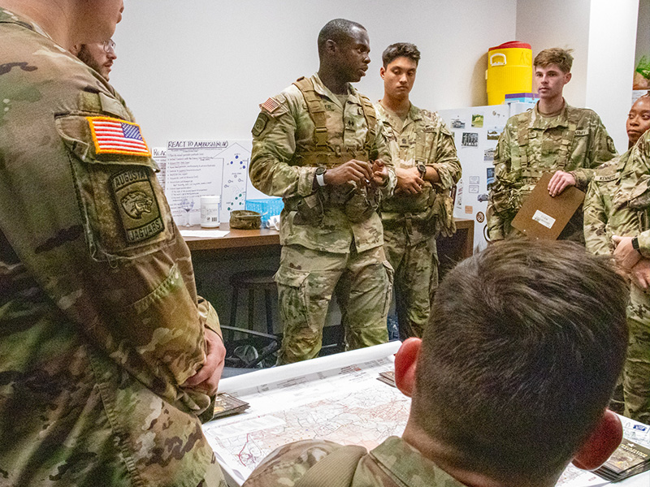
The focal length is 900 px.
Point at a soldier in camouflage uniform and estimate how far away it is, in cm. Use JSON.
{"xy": [327, 196], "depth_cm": 349.5}
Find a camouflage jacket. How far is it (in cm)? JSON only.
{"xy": [297, 170], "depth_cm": 344.1}
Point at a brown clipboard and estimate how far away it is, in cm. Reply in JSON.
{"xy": [547, 210], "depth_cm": 416.3}
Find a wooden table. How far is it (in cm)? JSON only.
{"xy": [270, 240], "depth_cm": 418.8}
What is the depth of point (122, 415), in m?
2.071
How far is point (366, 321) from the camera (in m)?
3.545
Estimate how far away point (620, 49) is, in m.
5.469
